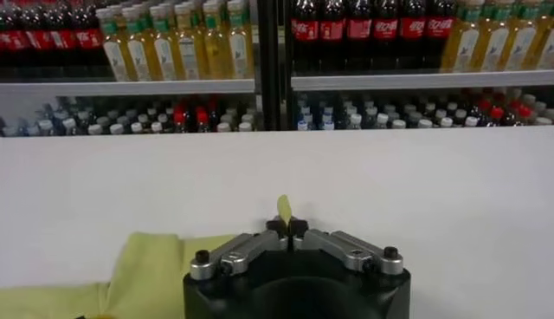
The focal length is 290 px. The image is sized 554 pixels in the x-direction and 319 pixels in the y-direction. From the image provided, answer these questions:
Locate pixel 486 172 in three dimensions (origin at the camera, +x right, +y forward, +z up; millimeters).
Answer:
(203, 280, -10)

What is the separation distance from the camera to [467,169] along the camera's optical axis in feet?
0.939

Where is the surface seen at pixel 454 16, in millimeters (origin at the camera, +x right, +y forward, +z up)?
(464, 754, 386)

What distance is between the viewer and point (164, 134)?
361 millimetres

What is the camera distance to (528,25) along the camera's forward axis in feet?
2.412

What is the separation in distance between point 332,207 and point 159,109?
980 mm

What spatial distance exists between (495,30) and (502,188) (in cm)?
70.1

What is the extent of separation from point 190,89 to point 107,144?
0.524 m

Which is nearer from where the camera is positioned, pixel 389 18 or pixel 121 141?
pixel 121 141

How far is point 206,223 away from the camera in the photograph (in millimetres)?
235

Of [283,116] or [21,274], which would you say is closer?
[21,274]

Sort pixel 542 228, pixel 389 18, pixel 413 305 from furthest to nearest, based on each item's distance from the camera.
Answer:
pixel 389 18 > pixel 542 228 > pixel 413 305

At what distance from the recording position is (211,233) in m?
0.225

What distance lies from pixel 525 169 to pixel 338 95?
782mm

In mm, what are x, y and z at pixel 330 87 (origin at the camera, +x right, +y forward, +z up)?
(141, 807, 213)

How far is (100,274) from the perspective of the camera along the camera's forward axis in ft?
0.643

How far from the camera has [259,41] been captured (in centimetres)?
68.4

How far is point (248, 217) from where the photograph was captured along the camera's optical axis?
9.44 inches

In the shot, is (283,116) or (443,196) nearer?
(443,196)

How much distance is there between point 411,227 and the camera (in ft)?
0.740

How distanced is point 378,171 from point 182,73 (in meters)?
0.725

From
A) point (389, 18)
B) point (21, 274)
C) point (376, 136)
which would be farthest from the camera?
point (389, 18)

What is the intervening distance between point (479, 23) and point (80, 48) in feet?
3.601
